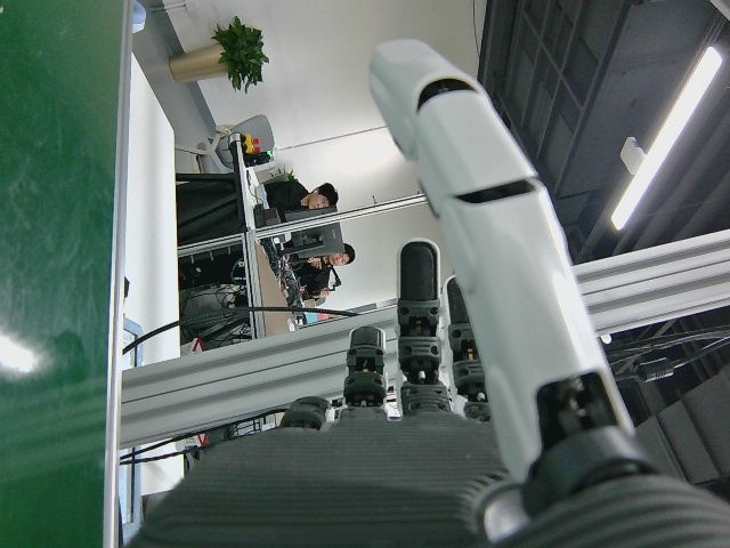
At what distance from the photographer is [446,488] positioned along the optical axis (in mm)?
86

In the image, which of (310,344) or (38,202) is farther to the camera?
(310,344)

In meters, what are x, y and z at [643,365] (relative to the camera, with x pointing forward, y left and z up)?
(0.457, -0.240, -0.076)

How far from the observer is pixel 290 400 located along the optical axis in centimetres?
43.8

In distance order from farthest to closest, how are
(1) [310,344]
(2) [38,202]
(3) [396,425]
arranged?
(1) [310,344], (2) [38,202], (3) [396,425]

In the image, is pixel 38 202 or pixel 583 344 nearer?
pixel 583 344

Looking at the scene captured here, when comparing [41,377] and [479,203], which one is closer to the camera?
[479,203]

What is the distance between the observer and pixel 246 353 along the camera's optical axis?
1.492 feet

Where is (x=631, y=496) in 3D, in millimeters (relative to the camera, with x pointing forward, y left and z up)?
(68, -34, -28)

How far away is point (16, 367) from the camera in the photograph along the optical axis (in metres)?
0.225

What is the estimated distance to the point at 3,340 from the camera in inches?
8.67

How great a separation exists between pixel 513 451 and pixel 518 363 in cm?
1.3

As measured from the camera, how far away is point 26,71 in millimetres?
289

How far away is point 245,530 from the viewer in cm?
8.0

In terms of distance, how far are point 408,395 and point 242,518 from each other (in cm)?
11.9

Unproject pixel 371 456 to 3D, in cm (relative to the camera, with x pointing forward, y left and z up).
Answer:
(9.6, -0.1, -3.2)

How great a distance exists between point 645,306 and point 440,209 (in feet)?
1.363

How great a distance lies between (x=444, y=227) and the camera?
9.6 cm

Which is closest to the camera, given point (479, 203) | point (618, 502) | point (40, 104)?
point (618, 502)

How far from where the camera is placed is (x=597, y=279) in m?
0.457

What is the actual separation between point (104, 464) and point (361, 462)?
24.2cm

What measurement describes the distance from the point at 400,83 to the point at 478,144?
0.026 m

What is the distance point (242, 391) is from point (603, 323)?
308 mm
